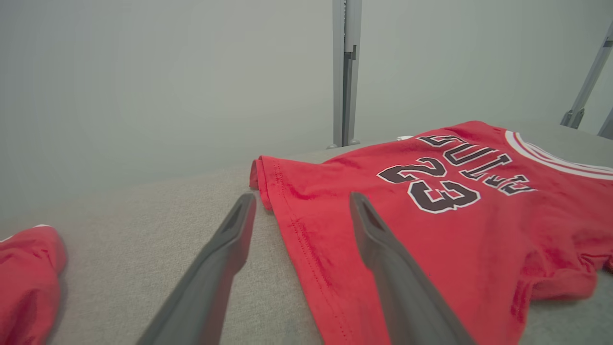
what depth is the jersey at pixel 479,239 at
approximately 18.6 cm
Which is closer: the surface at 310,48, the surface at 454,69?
the surface at 310,48
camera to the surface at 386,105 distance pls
approximately 70.2 cm
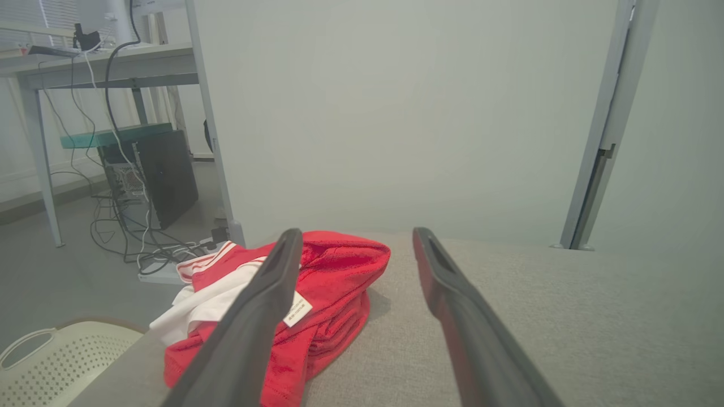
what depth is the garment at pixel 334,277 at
approximately 25.9 cm
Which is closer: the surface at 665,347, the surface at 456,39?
the surface at 665,347
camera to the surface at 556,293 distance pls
approximately 31.6 cm
